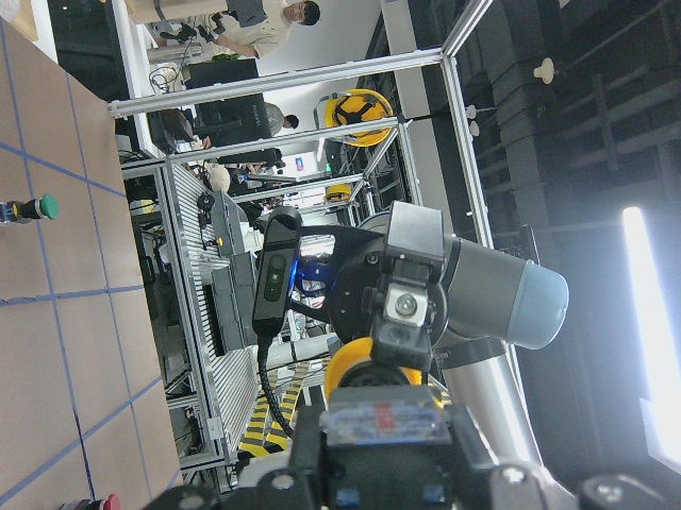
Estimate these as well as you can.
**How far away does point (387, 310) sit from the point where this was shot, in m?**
0.220 m.

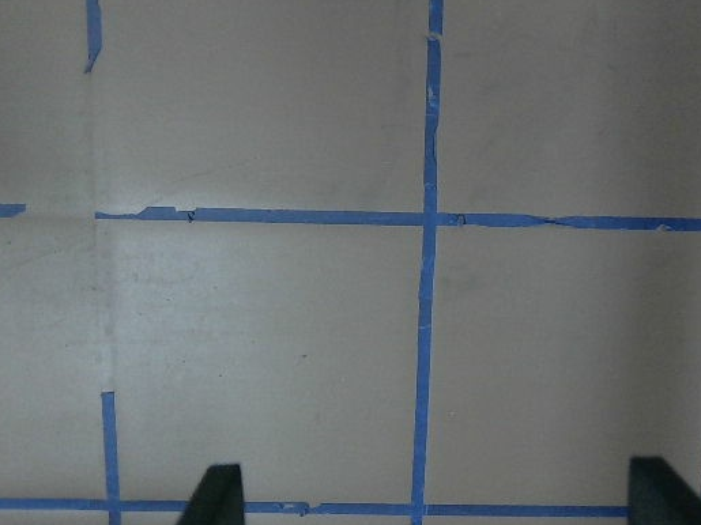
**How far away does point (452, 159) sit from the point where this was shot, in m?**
0.464 m.

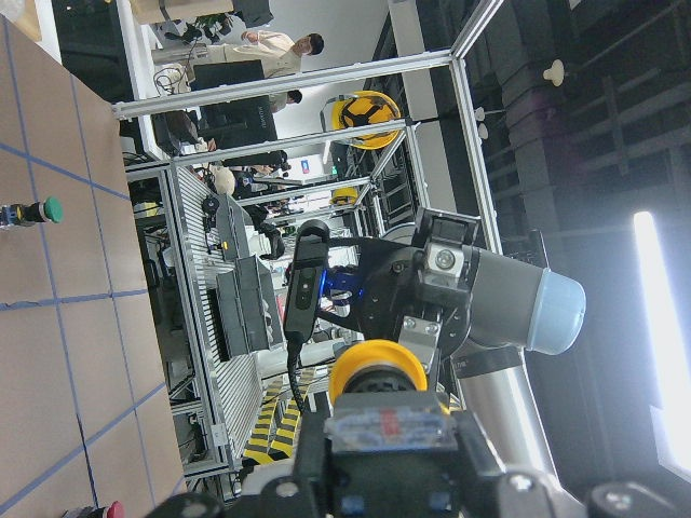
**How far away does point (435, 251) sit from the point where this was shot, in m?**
0.242 m.

